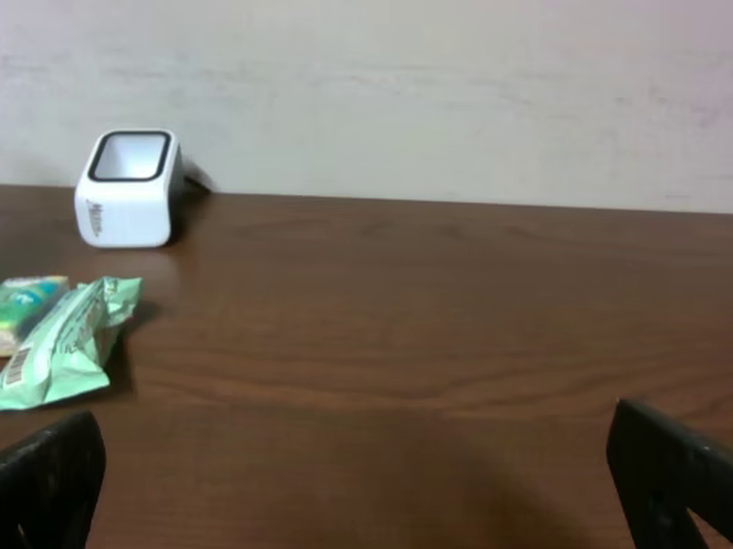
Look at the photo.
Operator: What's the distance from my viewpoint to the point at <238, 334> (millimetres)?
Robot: 378 millimetres
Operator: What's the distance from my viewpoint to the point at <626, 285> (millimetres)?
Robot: 465 millimetres
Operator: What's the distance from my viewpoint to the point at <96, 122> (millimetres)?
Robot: 569 millimetres
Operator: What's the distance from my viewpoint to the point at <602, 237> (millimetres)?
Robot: 547 millimetres
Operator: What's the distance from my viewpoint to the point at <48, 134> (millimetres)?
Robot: 577 millimetres
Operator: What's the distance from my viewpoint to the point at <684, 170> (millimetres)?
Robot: 597 millimetres
